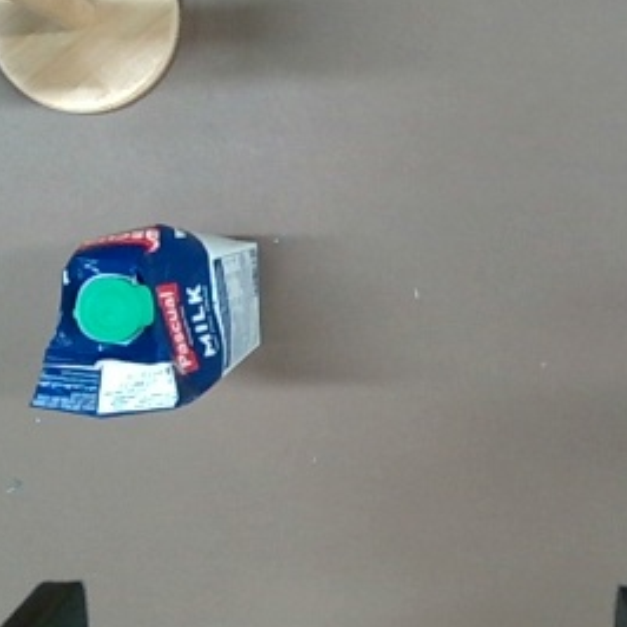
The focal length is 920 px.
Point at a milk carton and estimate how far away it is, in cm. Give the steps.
Pixel: (156, 300)
Edges: (146, 229), (146, 411)
Size in the image = 411 - 229 = 182 px
Physical size ≈ 9.0 cm
Distance from the camera = focal length * physical size / size in the image = 920 * 9.0 / 182 = 45.5 cm
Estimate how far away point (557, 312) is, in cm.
61.8
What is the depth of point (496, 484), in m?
0.63
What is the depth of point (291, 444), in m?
0.63
